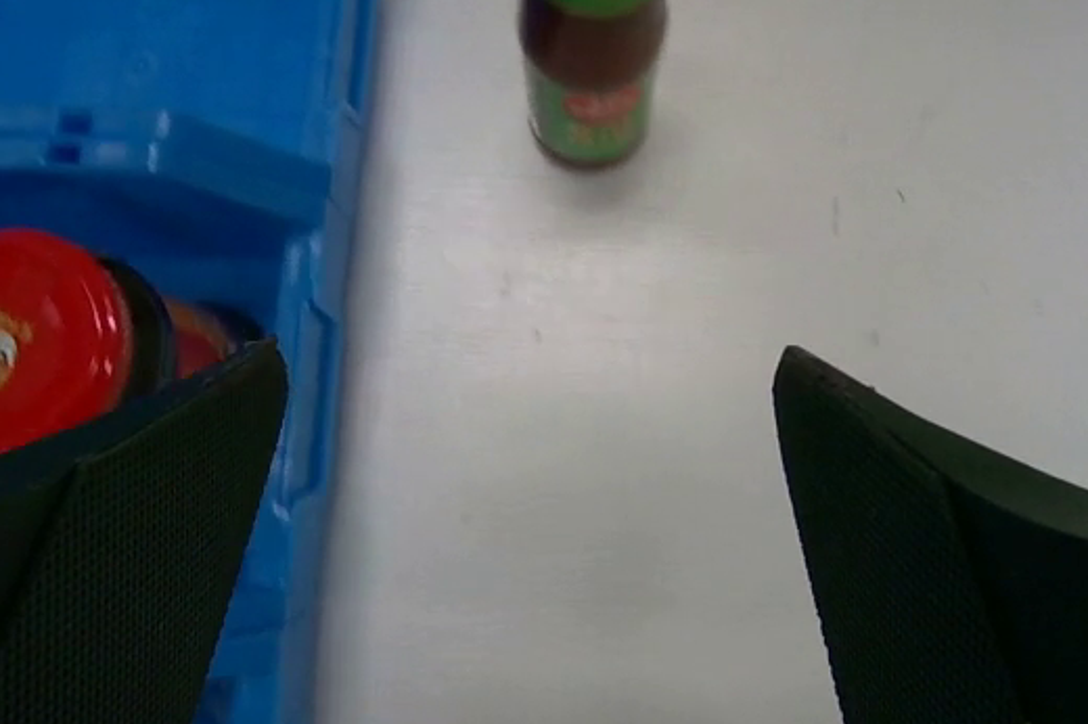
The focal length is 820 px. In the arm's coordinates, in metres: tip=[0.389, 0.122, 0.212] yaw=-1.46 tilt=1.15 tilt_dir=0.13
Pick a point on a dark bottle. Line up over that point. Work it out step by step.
Dark bottle: at (595, 11)
Where the gripper would land: (561, 440)
Error right in the picture ≈ 0.014 m
Error up in the picture ≈ 0.118 m
Picture right, in the arm's axes = (cos(yaw), sin(yaw)) = (cos(-1.46), sin(-1.46)) = (0.111, -0.994)
Picture up, in the arm's axes = (-sin(yaw), cos(yaw)) = (0.994, 0.111)
Move = error right * picture right + error up * picture up = 0.014 * (0.111, -0.994) + 0.118 * (0.994, 0.111) = (0.119, -0.001) m
Target = tip + move = (0.389, 0.122) + (0.119, -0.001) = (0.508, 0.121) m
Length of the move = sqrt(0.119^2 + (-0.001)^2) = 0.119 m
Lined up before the move (within 0.02 m)? 0.119 >= 0.02, so no
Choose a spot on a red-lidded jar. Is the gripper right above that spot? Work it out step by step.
Red-lidded jar: at (24, 335)
Where the gripper would land: (561, 440)
Error right in the picture ≈ -0.137 m
Error up in the picture ≈ 0.016 m
Picture right, in the arm's axes = (cos(yaw), sin(yaw)) = (cos(-1.46), sin(-1.46)) = (0.111, -0.994)
Picture up, in the arm's axes = (-sin(yaw), cos(yaw)) = (0.994, 0.111)
Move = error right * picture right + error up * picture up = -0.137 * (0.111, -0.994) + 0.016 * (0.994, 0.111) = (0.001, 0.138) m
Target = tip + move = (0.389, 0.122) + (0.001, 0.138) = (0.390, 0.260) m
Length of the move = sqrt(0.001^2 + 0.138^2) = 0.138 m
Lined up (within 0.02 m)? 0.138 >= 0.02, so no
